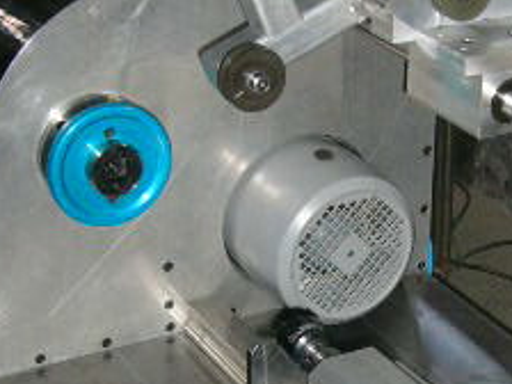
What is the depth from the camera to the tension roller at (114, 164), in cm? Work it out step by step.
Edge pixels: (41, 164), (172, 164)
Actual size across the line of sight ≈ 16.1 cm
Apparent size = 172 − 41 = 131 px
Focal length ≈ 1480 px
Distance = focal length × actual size ÷ apparent size = 1480 × 16.1 ÷ 131 = 181.9 cm
